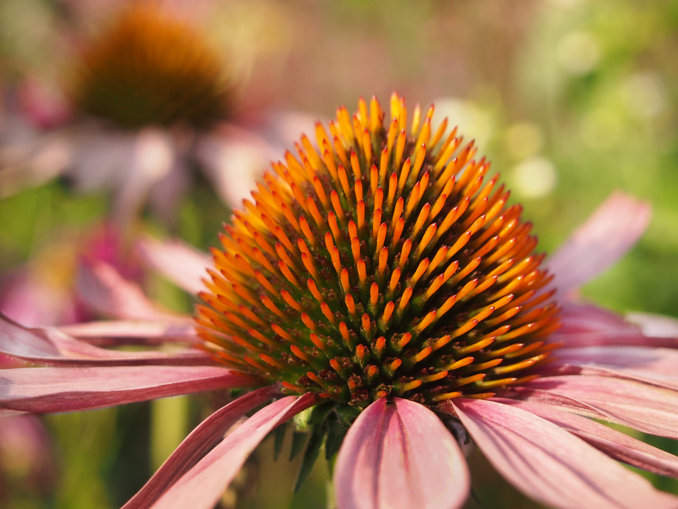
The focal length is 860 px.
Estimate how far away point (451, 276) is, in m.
0.083
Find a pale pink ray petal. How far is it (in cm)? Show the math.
Pixel: (132, 332)
Endpoints: (55, 328), (195, 332)
Span in pixels = √((195 − 55)² + (332 − 328)²) = 140 px
Physical span ≈ 1.5 cm
Depth = focal length × physical span / span in pixels = 860 × 1.5 / 140 = 9.2 cm
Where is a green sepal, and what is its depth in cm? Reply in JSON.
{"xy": [311, 453], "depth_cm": 7.7}
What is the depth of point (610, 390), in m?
0.082
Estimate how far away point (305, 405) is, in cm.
7.6
